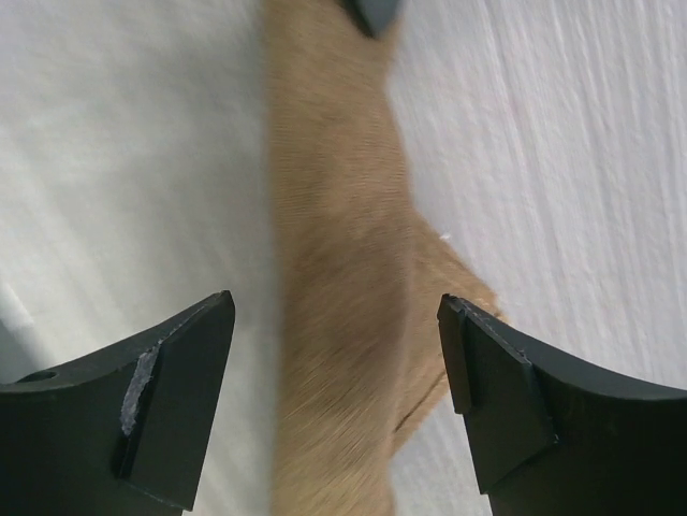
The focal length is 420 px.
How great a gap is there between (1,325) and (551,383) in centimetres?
18.4

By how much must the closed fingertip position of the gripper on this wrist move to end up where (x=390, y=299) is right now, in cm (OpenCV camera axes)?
(2.3, 0.1, 4.4)

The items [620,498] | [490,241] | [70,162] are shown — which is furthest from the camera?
[490,241]

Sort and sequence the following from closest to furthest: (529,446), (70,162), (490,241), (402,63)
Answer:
(529,446) → (70,162) → (402,63) → (490,241)

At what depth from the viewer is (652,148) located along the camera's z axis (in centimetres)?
22.9

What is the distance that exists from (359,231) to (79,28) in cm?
12.6

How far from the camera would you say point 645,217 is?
9.38 inches

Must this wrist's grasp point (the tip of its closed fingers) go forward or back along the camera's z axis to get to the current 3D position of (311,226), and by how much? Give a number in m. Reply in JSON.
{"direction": "forward", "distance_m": 0.029}

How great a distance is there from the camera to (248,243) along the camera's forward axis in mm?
176

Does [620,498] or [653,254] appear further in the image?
[653,254]

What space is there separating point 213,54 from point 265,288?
0.10 metres

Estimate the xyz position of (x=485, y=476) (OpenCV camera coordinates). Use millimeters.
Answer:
(37, 58, 110)

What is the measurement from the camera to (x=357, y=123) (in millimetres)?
177

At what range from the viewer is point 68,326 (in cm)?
16.2

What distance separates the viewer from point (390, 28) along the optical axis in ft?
0.57

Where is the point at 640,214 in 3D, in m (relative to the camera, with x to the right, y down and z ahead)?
(0.168, -0.024, 0.236)

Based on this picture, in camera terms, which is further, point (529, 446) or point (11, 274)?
point (11, 274)

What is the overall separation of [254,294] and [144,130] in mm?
77

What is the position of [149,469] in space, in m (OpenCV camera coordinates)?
(-0.041, 0.045, 0.088)

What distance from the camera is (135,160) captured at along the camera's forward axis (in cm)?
15.7

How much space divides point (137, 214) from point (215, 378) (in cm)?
7.4

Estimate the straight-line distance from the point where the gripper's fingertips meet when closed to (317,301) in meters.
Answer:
0.04

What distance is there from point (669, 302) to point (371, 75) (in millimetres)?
232

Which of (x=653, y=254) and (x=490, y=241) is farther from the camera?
(x=653, y=254)

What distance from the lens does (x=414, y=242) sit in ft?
0.65

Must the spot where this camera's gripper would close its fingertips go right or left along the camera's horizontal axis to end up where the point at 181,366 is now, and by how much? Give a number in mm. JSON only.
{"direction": "left", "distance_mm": 38}

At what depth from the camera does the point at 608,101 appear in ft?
0.70
